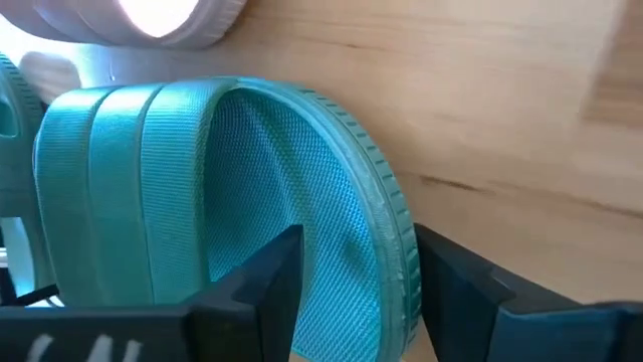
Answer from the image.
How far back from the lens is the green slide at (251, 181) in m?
0.127
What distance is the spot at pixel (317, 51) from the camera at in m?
0.121
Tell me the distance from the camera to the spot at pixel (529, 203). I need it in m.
0.093
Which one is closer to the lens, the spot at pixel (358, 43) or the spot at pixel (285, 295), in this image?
spot at pixel (285, 295)
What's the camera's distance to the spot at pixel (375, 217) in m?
0.092
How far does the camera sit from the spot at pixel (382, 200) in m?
0.093
